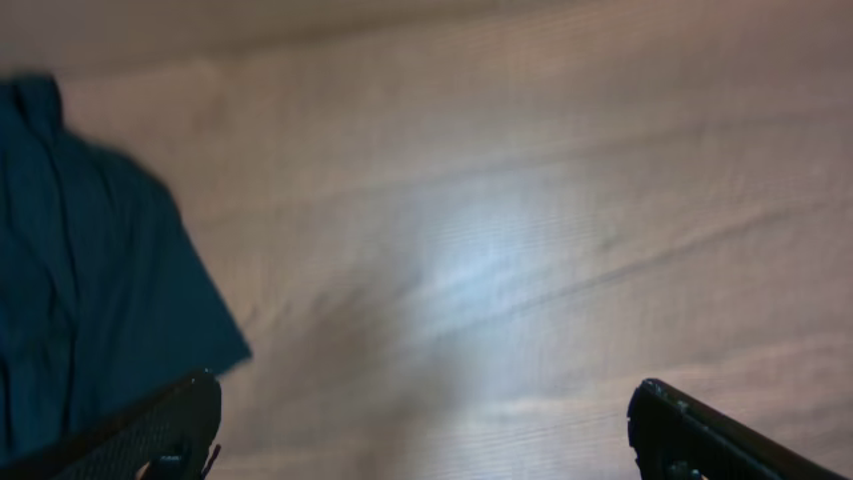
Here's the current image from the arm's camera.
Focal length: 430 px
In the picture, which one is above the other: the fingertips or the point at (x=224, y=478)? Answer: the fingertips
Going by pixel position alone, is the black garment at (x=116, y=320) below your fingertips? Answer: no
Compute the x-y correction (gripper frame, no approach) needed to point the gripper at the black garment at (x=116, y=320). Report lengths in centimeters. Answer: left: 26.8, down: 15.2
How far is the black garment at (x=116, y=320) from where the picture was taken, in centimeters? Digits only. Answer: 36.9
